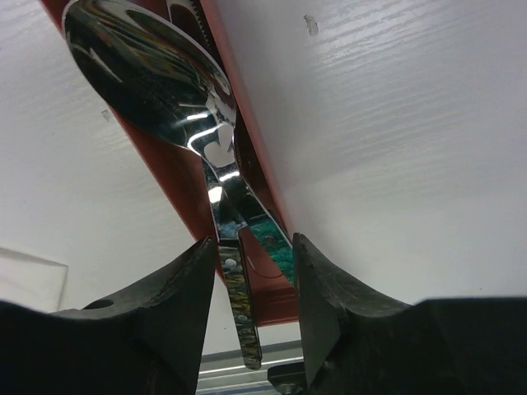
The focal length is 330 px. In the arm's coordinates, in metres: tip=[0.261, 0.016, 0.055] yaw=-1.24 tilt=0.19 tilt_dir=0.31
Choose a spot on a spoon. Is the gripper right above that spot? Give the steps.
Spoon: at (152, 73)
Spot straight below the gripper: (253, 237)
Error right in the image ≈ -0.027 m
Error up in the image ≈ 0.077 m
Image right, in the arm's axes = (cos(yaw), sin(yaw)) = (cos(-1.24), sin(-1.24)) = (0.325, -0.946)
Image up, in the arm's axes = (-sin(yaw), cos(yaw)) = (0.946, 0.325)
Move = error right × image right + error up × image up = -0.027 × (0.325, -0.946) + 0.077 × (0.946, 0.325) = (0.064, 0.051) m
Goal = tip + move = (0.261, 0.016) + (0.064, 0.051) = (0.325, 0.067) m
Length of the move = √(0.064² + 0.051²) = 0.082 m
Lined up (within 0.02 m)? 0.082 ≥ 0.02, so no
